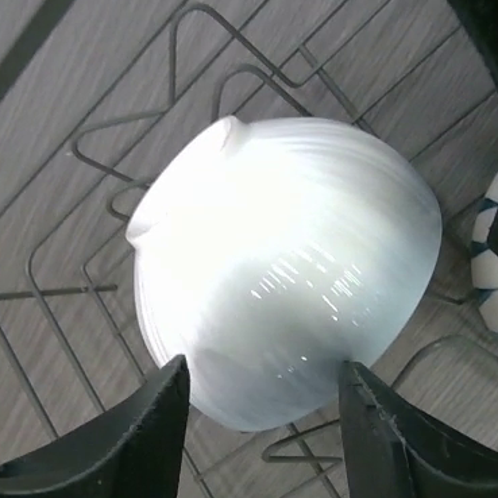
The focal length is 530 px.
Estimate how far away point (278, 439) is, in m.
0.28
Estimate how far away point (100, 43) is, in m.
0.31
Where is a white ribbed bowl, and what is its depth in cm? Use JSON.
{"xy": [286, 266], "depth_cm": 14.3}
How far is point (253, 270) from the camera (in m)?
0.14
